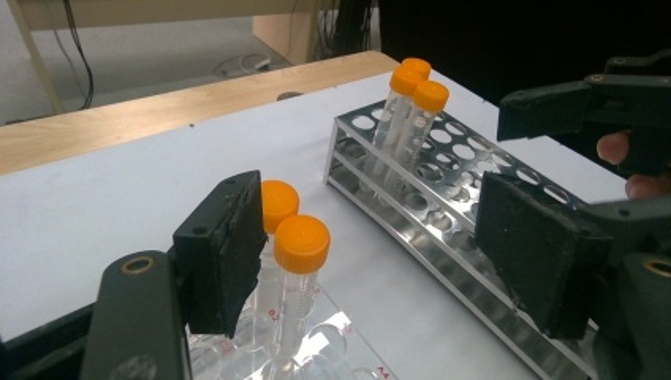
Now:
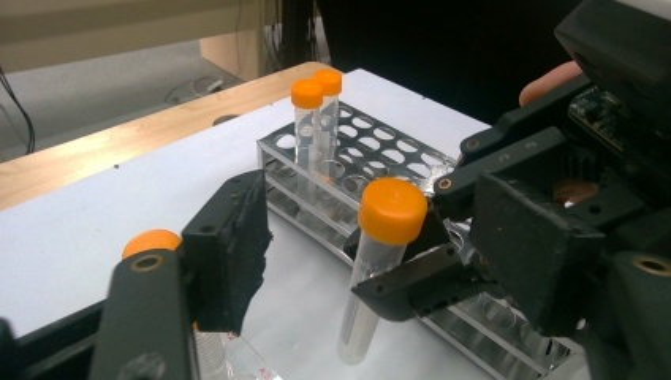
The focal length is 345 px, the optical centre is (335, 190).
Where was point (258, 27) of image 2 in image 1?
[313, 11]
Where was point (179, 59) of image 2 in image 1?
[231, 33]
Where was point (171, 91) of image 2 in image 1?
[220, 63]
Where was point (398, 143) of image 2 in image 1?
[468, 139]
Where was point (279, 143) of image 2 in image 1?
[355, 123]
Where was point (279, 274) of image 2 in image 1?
[338, 247]
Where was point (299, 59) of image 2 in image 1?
[352, 47]
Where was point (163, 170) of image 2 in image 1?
[234, 135]
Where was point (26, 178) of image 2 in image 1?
[110, 125]
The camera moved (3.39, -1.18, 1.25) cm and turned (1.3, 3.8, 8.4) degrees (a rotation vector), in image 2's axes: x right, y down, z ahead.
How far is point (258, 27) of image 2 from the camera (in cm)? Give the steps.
Match in image 1: (313, 11)
Lens distortion: small
Without the rotation = (313, 11) rotated by (-1.3, -3.8, -8.4) degrees = (265, 26)
Shift in x = 265 − 258 = 7 px, too small to triangulate
Depth by eye ≈ 167.0 cm
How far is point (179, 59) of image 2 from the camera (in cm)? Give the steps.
Match in image 1: (231, 33)
Lens distortion: small
Without the rotation = (231, 33) rotated by (-1.3, -3.8, -8.4) degrees = (185, 57)
Shift in x = 185 − 179 = 6 px, too small to triangulate
Depth by eye ≈ 217.7 cm
